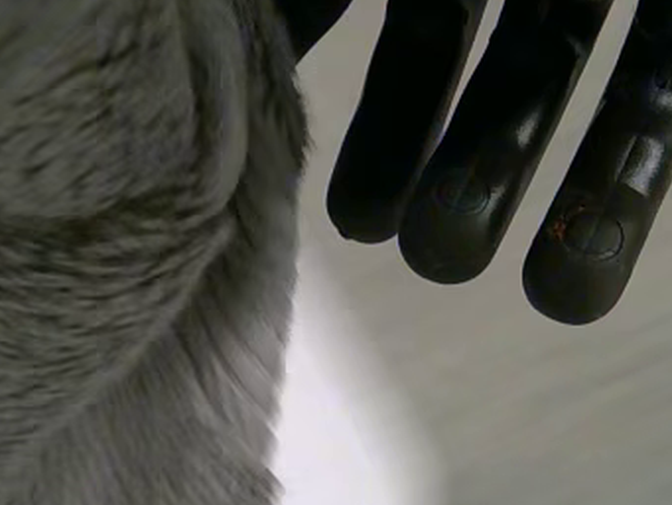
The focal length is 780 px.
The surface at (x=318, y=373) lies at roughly 60 cm from the camera.
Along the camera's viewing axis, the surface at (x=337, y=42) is 61 cm out.
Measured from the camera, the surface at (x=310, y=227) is 65 cm away.
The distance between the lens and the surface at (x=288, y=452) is 51 cm.
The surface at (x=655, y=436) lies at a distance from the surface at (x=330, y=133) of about 36 cm.
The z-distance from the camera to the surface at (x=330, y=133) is 63 cm.
